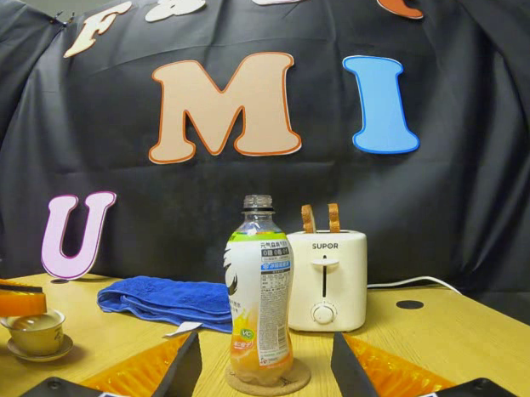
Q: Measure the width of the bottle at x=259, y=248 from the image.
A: 5.5 cm
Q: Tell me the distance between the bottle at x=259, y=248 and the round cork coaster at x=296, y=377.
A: 18.0 cm
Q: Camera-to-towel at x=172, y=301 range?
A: 48.3 cm
